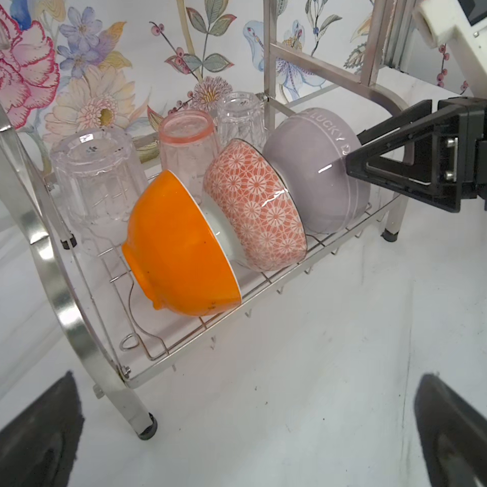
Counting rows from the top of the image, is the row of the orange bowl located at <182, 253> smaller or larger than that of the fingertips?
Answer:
Smaller.
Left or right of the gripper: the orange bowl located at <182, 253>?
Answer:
Left.
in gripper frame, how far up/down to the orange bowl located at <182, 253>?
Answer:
4.9 cm down.
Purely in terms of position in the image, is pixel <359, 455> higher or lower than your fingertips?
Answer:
Lower.
